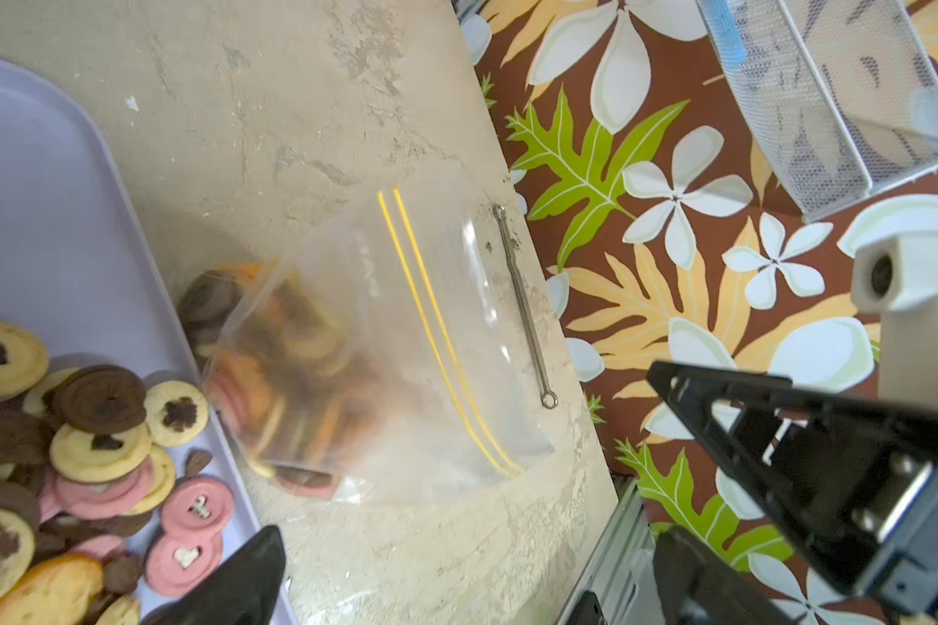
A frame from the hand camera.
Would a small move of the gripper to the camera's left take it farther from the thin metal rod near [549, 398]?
Yes
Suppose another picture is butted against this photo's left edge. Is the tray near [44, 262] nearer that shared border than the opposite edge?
Yes
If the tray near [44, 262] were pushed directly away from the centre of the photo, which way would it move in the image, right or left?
Left
